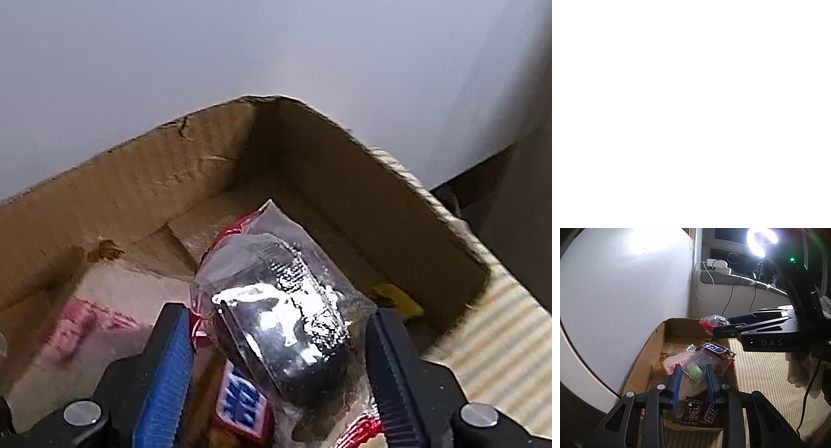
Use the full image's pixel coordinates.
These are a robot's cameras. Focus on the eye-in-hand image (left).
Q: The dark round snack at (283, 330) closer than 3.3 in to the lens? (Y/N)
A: N
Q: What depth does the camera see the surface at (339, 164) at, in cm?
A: 25.7 cm
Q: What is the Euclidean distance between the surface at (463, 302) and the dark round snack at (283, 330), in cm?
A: 12.9 cm
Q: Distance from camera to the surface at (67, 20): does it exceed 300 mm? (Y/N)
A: N
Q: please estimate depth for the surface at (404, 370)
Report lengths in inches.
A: 3.6 in
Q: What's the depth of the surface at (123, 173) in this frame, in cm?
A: 25.2 cm
